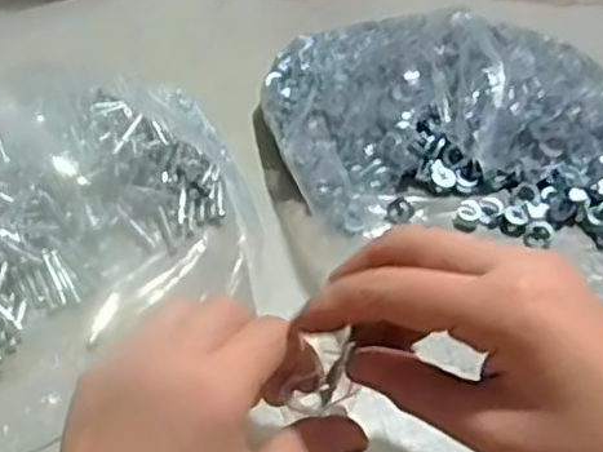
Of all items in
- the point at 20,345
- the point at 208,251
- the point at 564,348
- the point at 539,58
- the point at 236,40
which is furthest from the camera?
the point at 236,40

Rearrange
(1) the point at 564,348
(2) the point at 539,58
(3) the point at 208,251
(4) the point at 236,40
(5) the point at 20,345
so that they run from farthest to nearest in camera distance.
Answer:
1. (4) the point at 236,40
2. (2) the point at 539,58
3. (3) the point at 208,251
4. (5) the point at 20,345
5. (1) the point at 564,348

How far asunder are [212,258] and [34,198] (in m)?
0.104

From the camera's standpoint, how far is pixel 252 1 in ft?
2.027

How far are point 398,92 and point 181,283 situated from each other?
7.08 inches

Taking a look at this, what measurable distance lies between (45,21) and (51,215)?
210mm

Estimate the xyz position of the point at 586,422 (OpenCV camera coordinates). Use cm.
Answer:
(9.2, 6.4, 27.1)

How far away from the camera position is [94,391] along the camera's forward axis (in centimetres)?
30.9

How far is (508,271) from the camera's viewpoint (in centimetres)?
27.8

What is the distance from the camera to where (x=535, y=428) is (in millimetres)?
275

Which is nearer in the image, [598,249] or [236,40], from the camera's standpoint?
[598,249]

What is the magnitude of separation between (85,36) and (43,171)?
6.77 inches

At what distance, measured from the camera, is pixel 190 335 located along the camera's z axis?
311 millimetres

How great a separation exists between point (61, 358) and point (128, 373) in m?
0.104

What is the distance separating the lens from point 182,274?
437 mm

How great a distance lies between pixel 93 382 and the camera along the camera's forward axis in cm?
31.3

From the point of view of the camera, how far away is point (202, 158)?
1.533 ft

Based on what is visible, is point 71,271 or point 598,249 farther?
point 598,249

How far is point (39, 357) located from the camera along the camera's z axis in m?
0.392

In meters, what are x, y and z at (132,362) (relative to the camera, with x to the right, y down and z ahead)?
(-0.065, 0.053, 0.306)

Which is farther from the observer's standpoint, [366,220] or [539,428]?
[366,220]

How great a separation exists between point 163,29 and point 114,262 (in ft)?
0.759

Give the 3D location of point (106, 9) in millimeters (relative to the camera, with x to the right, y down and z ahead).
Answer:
(-147, -163, 590)
